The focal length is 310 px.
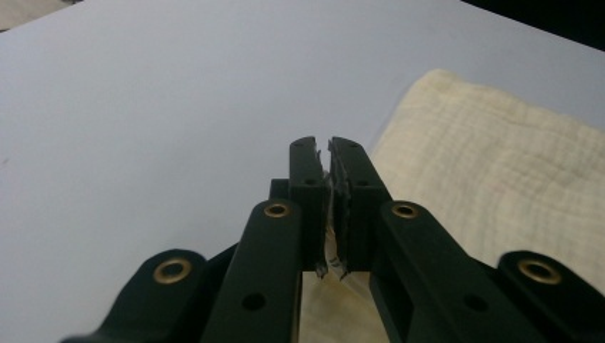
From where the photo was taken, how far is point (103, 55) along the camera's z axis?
0.759 feet

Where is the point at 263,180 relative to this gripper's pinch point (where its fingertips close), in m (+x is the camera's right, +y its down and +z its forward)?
(-0.027, 0.010, 0.065)

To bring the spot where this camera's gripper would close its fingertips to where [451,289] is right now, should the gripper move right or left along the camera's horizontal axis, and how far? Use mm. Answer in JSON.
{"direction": "right", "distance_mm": 21}

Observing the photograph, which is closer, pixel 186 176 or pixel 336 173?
pixel 336 173

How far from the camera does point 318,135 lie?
0.635 ft

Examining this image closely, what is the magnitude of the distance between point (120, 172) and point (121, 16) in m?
0.167

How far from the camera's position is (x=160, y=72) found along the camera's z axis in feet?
0.731

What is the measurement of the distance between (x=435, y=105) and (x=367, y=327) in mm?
154

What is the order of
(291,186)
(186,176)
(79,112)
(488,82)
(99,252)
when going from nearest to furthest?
(291,186) → (99,252) → (186,176) → (79,112) → (488,82)

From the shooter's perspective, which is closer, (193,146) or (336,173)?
(336,173)

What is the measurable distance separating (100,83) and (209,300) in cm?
21.2

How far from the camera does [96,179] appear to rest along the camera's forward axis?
0.170m

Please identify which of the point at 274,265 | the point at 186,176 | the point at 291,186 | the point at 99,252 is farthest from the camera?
the point at 186,176

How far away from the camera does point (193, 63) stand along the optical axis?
229mm

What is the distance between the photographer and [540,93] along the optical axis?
0.226m

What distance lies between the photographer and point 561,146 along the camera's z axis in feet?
0.652

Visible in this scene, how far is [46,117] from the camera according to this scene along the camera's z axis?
0.637ft

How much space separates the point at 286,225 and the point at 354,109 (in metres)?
0.151

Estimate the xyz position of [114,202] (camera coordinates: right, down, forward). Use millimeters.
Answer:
(-99, 16, 162)

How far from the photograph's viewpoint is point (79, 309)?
0.133m

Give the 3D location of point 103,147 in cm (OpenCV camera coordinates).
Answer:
(-11.8, -1.4, 18.3)

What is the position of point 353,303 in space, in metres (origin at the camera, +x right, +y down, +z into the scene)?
(0.022, 0.058, 0.136)

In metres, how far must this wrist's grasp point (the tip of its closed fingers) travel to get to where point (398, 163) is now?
0.092

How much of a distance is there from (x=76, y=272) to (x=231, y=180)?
0.083 m

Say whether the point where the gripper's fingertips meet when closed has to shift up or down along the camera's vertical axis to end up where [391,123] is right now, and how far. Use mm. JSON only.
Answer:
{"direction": "up", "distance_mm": 27}

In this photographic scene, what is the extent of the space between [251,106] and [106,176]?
0.095 meters
